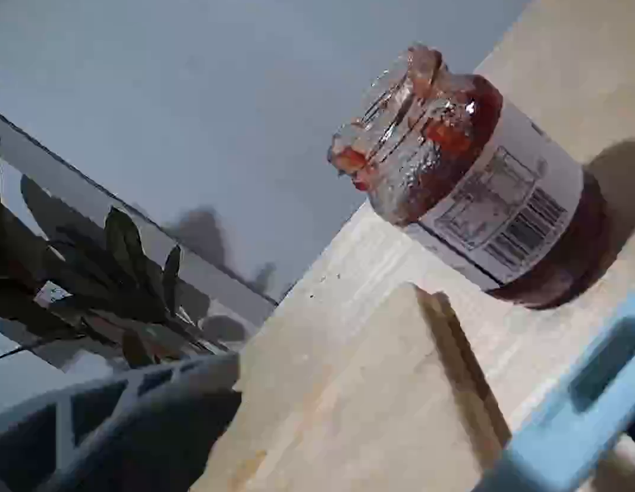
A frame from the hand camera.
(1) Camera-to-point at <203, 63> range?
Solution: Around 169.6 centimetres
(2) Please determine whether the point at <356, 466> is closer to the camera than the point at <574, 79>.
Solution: Yes
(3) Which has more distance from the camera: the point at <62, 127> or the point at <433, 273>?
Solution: The point at <62, 127>
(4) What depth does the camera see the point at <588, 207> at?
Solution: Around 17.7 centimetres
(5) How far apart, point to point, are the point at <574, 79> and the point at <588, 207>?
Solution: Around 13.0 centimetres
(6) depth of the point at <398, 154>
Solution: Around 17.3 centimetres
